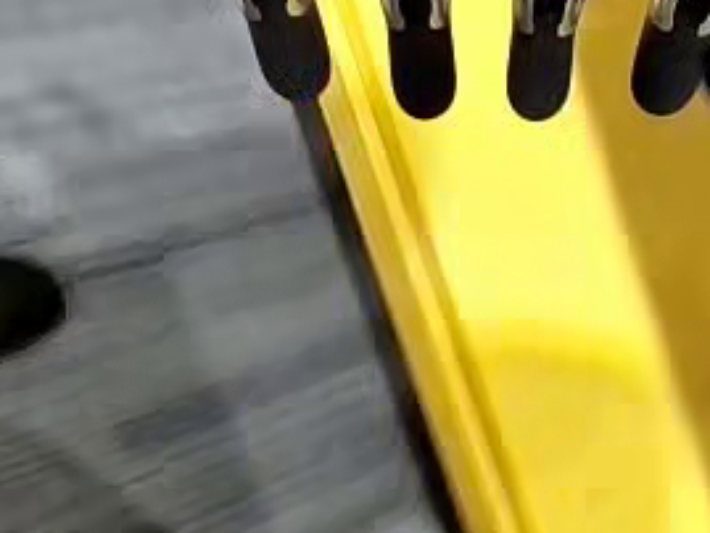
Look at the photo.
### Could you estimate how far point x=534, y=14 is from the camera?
Looks like 14.2cm.

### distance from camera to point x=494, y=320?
Around 41.9cm.

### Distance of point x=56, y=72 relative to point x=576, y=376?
~39.7cm

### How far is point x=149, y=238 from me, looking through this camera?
Roughly 58.4cm.

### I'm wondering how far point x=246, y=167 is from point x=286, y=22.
About 46.9cm apart.

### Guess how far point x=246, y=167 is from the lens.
The depth is 61.0cm.

